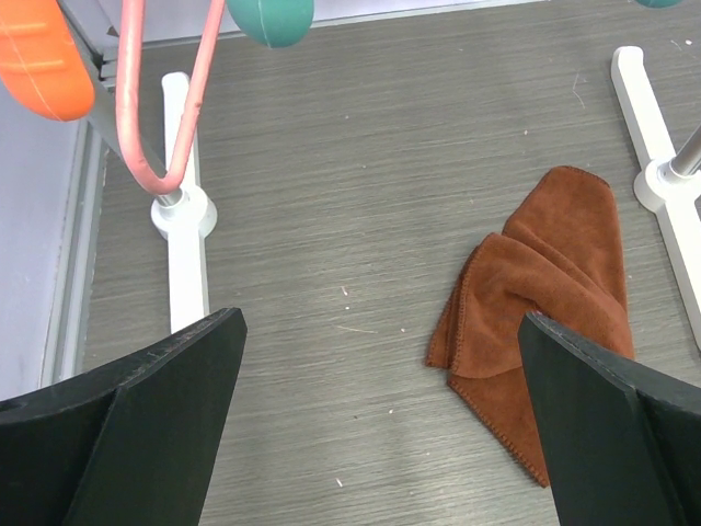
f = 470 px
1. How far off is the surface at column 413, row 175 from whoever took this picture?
Approx. 0.505 m
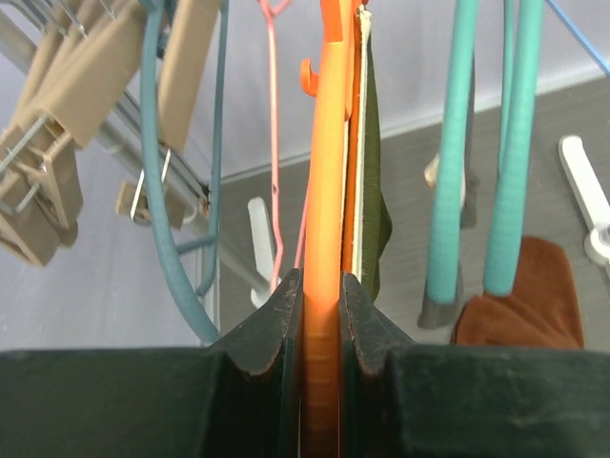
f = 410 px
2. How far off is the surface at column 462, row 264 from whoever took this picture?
Approx. 0.600 m
